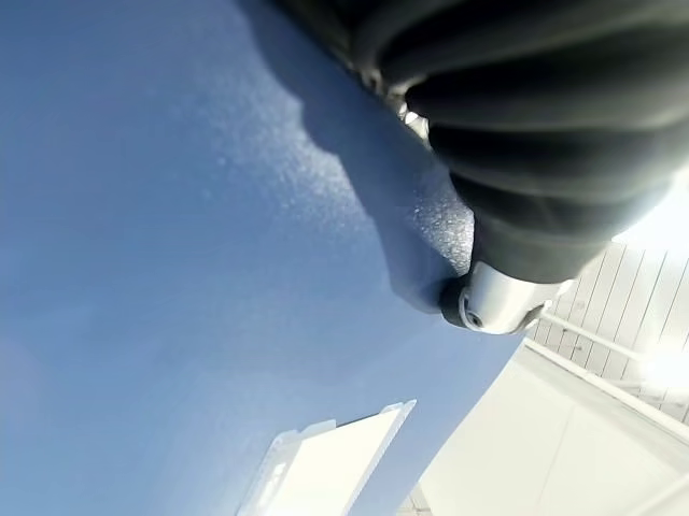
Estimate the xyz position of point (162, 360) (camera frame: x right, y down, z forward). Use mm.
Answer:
(-44, 19, 78)

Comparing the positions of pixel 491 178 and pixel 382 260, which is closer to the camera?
pixel 491 178

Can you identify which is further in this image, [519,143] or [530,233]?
[530,233]

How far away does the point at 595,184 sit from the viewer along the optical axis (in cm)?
6.6

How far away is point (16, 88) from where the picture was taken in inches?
1.81

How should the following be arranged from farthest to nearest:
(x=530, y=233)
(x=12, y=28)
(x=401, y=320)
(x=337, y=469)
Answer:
(x=337, y=469)
(x=401, y=320)
(x=530, y=233)
(x=12, y=28)

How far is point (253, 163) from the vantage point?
0.07 meters

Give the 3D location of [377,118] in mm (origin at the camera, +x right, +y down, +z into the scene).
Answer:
(6, -37, 79)

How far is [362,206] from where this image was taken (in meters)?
0.09

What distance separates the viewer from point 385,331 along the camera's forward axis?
0.387 feet

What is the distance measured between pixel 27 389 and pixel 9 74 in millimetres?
57

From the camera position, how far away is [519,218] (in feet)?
0.27

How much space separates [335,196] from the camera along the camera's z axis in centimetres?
8.2

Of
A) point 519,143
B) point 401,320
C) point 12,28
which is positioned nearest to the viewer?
point 12,28

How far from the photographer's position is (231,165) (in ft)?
0.21

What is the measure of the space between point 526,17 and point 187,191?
0.201 feet

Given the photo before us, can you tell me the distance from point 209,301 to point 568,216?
0.09 m

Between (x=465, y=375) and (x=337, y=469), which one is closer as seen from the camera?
(x=337, y=469)

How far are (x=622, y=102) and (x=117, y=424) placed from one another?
0.12m

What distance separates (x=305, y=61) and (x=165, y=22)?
0.077 ft

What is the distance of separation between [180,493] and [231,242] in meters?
0.08

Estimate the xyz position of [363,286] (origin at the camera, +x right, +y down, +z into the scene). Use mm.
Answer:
(4, 3, 102)

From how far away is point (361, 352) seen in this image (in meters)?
0.12
